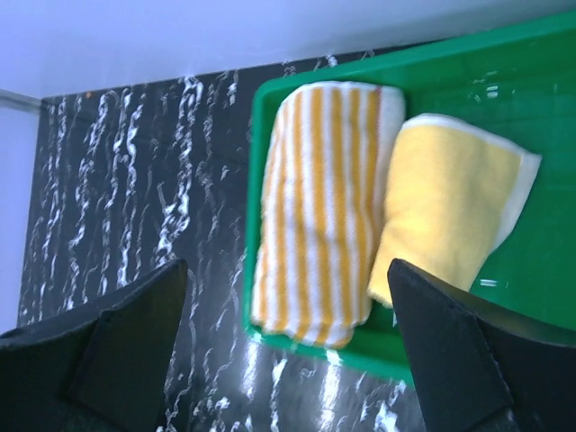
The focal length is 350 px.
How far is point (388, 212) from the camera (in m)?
0.277
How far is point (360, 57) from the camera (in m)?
0.352
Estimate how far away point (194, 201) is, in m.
0.475
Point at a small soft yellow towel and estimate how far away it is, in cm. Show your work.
Location: (461, 180)
Opposite edges: (384, 200), (503, 239)
Apparent span = sqrt((503 - 384)^2 + (239 - 200)^2) = 125 px
Physical span: about 9.1 cm
Depth = focal length * physical span / apparent span = 350 * 9.1 / 125 = 25.5 cm
